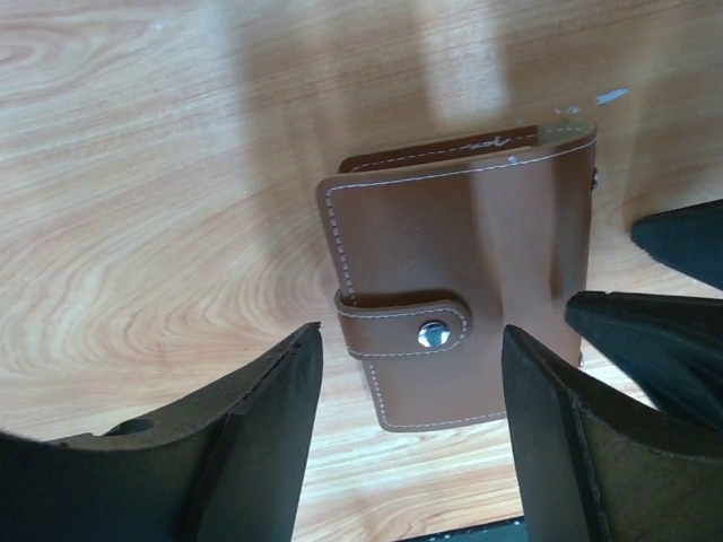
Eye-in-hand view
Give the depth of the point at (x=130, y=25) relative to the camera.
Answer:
12.4 centimeters.
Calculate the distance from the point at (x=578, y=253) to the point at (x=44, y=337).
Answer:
17.9 centimeters.
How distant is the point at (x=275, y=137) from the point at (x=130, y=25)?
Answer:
4.1 centimeters.
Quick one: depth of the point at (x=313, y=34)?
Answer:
12.4 centimeters.
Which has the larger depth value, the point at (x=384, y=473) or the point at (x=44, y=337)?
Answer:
The point at (x=384, y=473).
